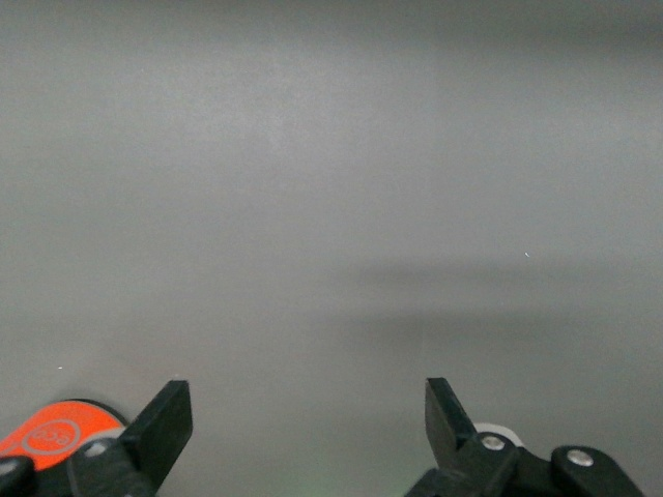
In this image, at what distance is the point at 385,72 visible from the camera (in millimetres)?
520

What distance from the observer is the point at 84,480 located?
0.095m

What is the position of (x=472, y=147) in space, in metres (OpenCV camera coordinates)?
(0.185, -0.141, 0.536)

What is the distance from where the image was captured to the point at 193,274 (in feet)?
1.918

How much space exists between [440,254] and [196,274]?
13.90 inches

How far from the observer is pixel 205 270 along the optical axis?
1.911ft

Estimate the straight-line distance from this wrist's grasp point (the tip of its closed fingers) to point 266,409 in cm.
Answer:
50.5

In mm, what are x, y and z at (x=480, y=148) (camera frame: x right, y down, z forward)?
(195, -140, 535)

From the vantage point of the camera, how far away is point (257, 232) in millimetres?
568

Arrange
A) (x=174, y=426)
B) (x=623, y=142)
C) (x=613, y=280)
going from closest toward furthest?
(x=174, y=426)
(x=623, y=142)
(x=613, y=280)

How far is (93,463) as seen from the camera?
102 mm

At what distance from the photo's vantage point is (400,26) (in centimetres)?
50.9

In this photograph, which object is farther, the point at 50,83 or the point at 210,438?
the point at 210,438

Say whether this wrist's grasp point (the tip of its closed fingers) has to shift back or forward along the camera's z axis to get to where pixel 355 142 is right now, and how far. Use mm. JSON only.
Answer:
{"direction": "forward", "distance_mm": 375}

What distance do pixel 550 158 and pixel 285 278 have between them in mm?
398

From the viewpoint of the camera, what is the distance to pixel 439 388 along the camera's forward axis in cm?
13.8

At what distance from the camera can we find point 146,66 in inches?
20.78

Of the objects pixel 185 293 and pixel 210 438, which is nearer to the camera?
pixel 185 293

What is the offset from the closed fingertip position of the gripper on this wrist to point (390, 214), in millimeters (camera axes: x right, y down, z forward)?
(87, -115, 393)

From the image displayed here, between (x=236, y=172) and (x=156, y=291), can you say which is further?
(x=156, y=291)

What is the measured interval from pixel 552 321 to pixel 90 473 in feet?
2.017

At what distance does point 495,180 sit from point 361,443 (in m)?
0.446

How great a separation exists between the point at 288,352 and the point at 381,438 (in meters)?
0.203

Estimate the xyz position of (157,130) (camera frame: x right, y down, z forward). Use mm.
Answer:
(-241, -166, 544)

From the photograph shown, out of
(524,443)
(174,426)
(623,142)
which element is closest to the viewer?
(174,426)

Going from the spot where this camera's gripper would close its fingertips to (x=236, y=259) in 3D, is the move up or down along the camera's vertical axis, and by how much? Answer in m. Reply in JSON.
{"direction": "up", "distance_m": 0.053}

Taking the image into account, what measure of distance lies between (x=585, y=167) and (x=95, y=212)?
2.242 feet
